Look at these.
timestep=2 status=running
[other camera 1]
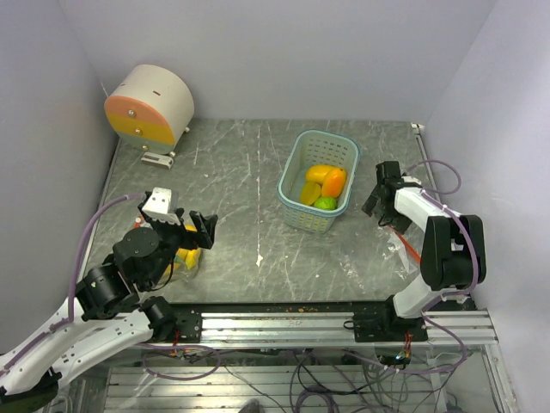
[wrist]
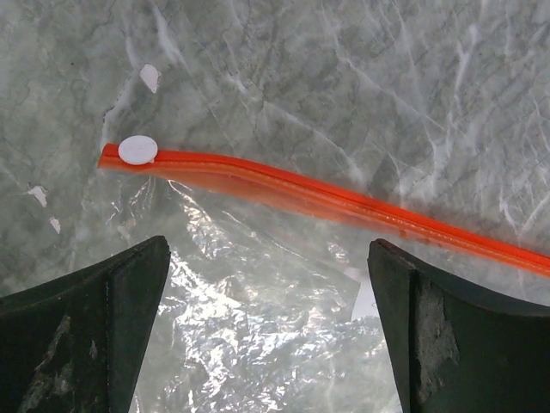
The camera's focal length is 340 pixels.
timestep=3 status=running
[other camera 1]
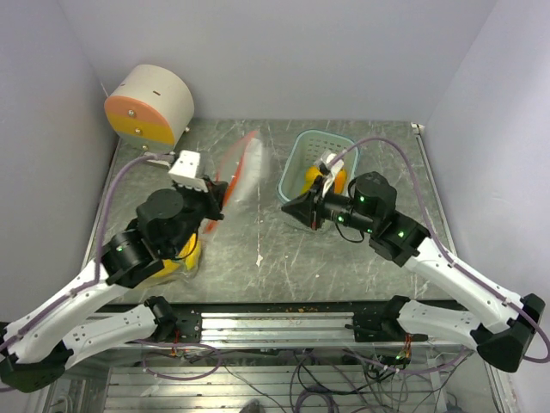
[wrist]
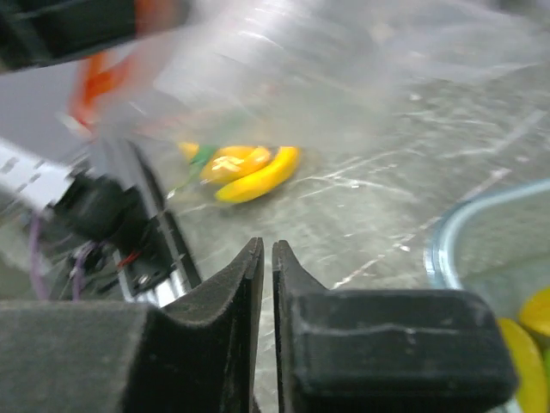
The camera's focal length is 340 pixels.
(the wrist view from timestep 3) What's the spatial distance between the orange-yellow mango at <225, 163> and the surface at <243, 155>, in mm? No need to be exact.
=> roughly 30 millimetres
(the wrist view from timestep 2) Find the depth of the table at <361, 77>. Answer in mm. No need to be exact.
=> roughly 151 millimetres
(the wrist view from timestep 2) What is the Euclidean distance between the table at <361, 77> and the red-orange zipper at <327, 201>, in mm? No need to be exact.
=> roughly 59 millimetres
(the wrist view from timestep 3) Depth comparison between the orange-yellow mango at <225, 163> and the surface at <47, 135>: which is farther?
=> the surface at <47, 135>
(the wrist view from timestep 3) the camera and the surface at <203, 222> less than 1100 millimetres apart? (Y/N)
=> Y
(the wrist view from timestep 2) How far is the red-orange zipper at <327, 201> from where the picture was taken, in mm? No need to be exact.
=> roughly 168 millimetres
